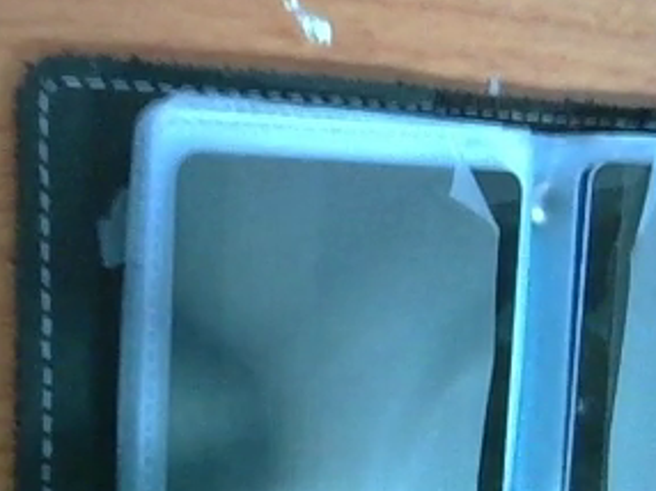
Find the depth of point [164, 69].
0.112m.

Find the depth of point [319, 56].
0.126m.

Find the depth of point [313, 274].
0.113m.

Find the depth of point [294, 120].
0.111m.

